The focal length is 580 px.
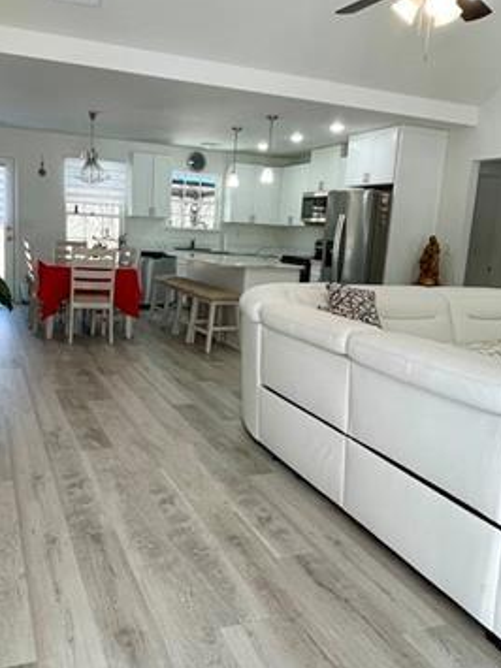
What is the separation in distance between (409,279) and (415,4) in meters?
4.11

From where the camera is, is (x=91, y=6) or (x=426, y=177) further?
(x=426, y=177)

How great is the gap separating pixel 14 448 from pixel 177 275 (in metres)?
4.60

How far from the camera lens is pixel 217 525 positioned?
2.38 meters

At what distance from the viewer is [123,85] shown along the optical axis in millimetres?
5034

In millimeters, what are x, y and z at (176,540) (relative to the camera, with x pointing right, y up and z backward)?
(-301, -812, -2242)

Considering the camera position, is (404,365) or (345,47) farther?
(345,47)

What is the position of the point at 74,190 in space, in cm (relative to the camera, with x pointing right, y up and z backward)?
(-248, 198, -791)

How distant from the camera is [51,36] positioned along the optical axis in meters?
4.28

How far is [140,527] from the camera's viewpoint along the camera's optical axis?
2307mm

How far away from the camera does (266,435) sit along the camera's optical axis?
311cm

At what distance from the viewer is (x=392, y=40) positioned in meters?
4.90

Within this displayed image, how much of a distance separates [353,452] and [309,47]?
12.2 feet

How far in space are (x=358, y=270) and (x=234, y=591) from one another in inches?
197

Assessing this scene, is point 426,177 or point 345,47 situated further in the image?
point 426,177

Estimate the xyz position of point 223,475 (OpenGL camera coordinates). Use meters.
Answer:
(-0.15, -0.70, -2.86)

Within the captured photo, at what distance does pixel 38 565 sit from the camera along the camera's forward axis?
200 centimetres

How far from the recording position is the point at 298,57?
492 cm

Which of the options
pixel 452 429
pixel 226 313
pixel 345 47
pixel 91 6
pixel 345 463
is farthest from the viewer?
pixel 226 313

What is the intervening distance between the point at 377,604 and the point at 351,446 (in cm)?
62

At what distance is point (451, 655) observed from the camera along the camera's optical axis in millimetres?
1758

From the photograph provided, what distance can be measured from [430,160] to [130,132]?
3761mm

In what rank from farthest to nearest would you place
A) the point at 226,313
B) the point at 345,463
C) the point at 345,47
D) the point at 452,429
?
the point at 226,313 > the point at 345,47 > the point at 345,463 > the point at 452,429
